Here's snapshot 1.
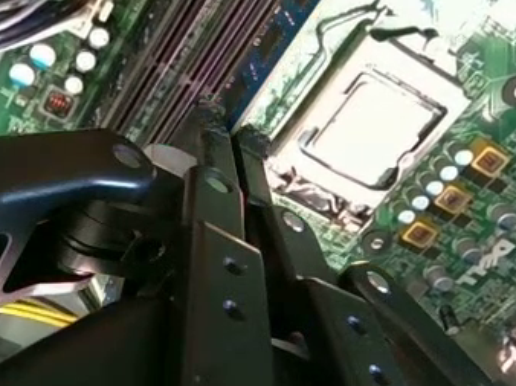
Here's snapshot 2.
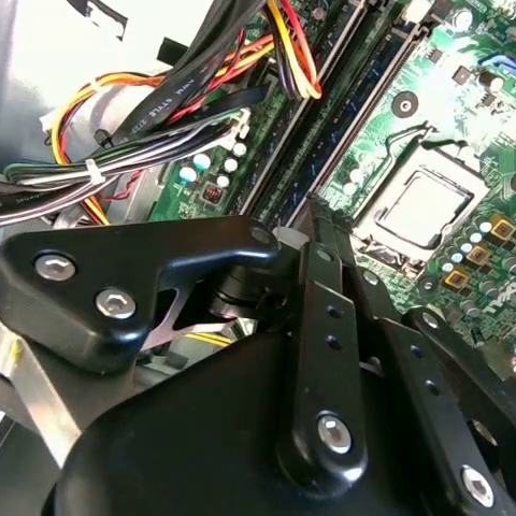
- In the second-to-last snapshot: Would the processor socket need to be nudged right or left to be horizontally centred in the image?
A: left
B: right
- A
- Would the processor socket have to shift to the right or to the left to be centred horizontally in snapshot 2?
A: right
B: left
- B
